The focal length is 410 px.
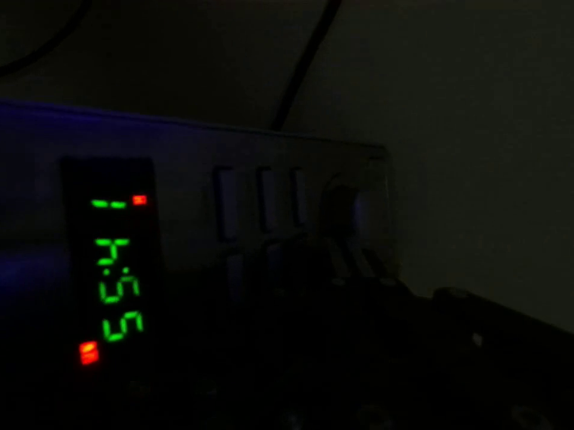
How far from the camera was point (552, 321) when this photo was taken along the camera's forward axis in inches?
9.31

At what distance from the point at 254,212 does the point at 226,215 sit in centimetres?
1.6

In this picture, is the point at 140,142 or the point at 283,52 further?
the point at 283,52

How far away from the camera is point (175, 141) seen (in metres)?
0.115

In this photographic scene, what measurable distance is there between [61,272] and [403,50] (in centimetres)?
24.9

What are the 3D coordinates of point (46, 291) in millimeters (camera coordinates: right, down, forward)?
(-52, 16, 85)

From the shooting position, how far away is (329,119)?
0.986 feet

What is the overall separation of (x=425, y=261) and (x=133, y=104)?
32.6 centimetres

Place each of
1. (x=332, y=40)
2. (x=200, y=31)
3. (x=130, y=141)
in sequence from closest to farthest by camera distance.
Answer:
(x=130, y=141) < (x=332, y=40) < (x=200, y=31)

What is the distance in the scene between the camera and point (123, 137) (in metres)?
0.101

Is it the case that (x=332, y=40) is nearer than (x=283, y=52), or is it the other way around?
(x=332, y=40)

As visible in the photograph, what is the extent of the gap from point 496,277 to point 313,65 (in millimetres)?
188

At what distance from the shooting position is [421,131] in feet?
0.873

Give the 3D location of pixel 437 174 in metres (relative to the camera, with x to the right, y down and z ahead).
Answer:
(0.094, -0.025, 0.263)

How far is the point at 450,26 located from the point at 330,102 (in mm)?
86

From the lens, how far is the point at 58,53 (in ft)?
1.287

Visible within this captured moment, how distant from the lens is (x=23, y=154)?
8.1cm

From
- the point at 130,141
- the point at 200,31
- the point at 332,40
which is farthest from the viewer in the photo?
the point at 200,31

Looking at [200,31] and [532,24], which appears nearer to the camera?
[532,24]

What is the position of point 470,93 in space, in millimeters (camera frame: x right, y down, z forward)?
(108, -72, 249)

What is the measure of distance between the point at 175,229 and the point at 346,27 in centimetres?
23.1

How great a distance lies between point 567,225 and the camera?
230 millimetres

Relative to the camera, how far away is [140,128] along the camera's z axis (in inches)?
4.14
